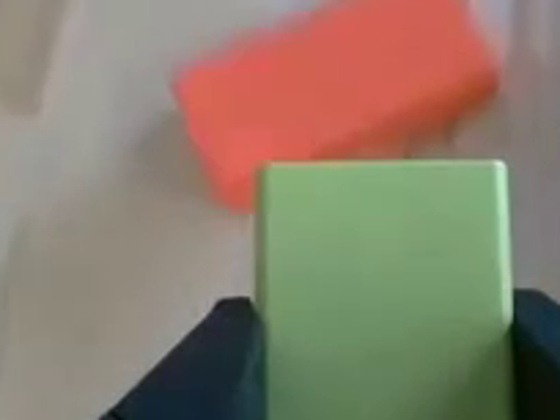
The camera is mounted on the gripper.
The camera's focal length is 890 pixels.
* **distance between the point at x=64, y=210 and the point at x=396, y=242 (mm):** 104
* **the point at x=83, y=6 range from camera (mm):** 205
* **the point at x=396, y=242 z-depth (mm):** 103
* **d(the point at x=328, y=242, the point at x=31, y=72) (mm):** 121
* **camera-to-point at x=64, y=210 distance (mm):** 189
* **camera-to-point at x=31, y=72 distance (mm):** 202
